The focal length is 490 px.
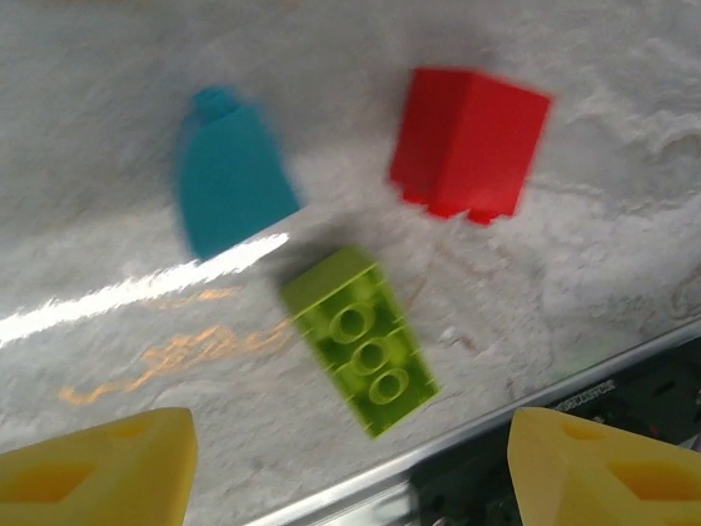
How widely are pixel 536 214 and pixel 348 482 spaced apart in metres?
0.139

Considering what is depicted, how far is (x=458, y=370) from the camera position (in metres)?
0.215

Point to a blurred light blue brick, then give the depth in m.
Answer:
(228,172), 0.114 m

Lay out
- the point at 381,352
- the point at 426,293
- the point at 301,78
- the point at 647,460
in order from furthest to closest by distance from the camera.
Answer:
the point at 426,293, the point at 381,352, the point at 301,78, the point at 647,460

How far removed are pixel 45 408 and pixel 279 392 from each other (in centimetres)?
7.5

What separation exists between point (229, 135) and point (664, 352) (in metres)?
0.270

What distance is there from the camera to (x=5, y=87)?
0.382 feet

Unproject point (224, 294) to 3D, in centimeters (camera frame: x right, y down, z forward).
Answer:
(-4.1, 1.0, 15.9)

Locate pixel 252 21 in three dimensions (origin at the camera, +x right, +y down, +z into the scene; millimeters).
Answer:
(-27, -66, 132)

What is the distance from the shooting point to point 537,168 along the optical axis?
0.191m

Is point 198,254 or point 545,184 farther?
point 545,184

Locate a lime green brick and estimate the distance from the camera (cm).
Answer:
[362, 340], 16.2 cm

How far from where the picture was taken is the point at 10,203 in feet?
0.414

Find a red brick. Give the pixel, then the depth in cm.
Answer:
(468,143), 13.8 cm

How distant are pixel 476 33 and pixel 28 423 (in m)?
0.189

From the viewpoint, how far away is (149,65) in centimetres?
12.7

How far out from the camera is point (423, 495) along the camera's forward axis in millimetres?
228

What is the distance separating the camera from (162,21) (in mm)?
124

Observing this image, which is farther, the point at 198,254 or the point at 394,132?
the point at 394,132

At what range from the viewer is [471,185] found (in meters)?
0.143
